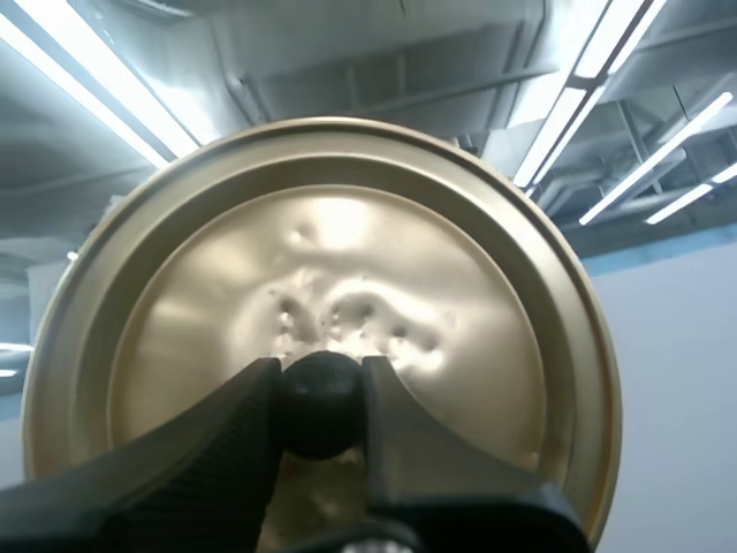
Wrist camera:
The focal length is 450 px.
Operator: How far away does the surface at x=153, y=52 sit from the point where this was shot? Give it in feet. Digits only.
Robot: 6.1
Operator: What distance separates the surface at x=118, y=68 from the camera? Give it in feet. Digits only.
Robot: 4.7
Operator: Please tell me the depth of the surface at x=507, y=129 as seen from the camera. Give it in feet. Digits only.
Robot: 9.0
Operator: what is distance of the surface at x=584, y=181 to the camera
Give it in feet. Digits only.
Robot: 13.7
Operator: How far is the surface at x=658, y=245 from me, looking through this camera? Give it in feet. Digits only.
Robot: 14.9
